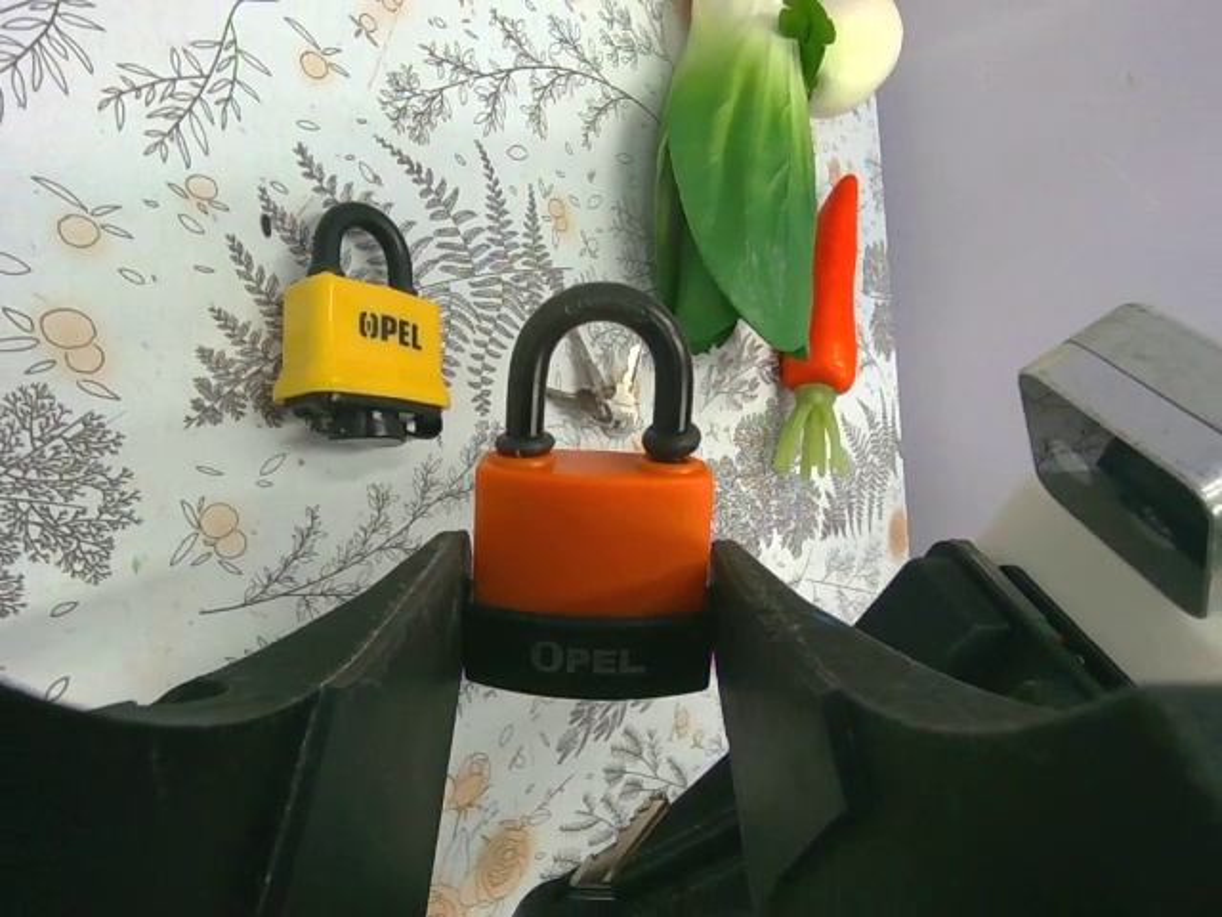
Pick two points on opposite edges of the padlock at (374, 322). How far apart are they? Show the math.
Actual size ≈ 4.5 cm
Endpoints: (284, 317), (440, 326)
Size in the image = √((440 − 284)² + (326 − 317)²) = 156 px
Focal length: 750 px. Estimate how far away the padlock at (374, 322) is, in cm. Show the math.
Depth = focal length × actual size / size in the image = 750 × 4.5 / 156 = 21.6 cm
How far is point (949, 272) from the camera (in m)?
0.576
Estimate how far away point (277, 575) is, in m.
0.218
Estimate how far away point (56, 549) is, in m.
0.177
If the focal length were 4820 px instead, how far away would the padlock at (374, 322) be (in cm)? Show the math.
Depth = focal length × actual size / size in the image = 4820 × 4.5 / 156 = 139.0 cm
